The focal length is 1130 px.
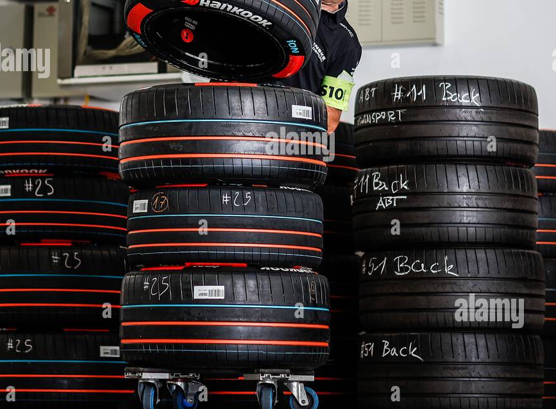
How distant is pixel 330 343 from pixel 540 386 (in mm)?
969

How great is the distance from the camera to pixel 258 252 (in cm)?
395

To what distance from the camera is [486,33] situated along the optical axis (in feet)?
22.5

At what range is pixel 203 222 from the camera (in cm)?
392

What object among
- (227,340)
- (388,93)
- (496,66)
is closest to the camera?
(227,340)

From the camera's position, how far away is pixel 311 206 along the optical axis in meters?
4.09

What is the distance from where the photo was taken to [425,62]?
7005 mm

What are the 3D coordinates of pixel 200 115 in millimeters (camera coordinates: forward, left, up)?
(3900, 269, 308)

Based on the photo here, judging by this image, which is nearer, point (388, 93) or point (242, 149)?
point (242, 149)

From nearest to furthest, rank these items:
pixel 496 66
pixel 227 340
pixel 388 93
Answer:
pixel 227 340, pixel 388 93, pixel 496 66

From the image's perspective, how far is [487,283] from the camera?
4432 millimetres

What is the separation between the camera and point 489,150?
4.52m

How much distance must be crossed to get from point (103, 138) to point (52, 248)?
558mm

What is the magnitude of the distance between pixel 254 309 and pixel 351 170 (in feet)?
5.33

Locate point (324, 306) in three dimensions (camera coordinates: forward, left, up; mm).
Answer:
(4087, -170, -368)

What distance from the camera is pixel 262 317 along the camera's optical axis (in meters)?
3.88

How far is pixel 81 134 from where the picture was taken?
5.13m

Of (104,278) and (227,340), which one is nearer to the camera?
(227,340)

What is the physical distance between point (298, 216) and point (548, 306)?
7.00ft

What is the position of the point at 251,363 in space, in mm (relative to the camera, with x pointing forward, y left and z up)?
(3864, 90, -544)

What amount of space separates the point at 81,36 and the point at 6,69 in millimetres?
916

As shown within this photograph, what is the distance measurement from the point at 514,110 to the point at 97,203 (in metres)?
1.91
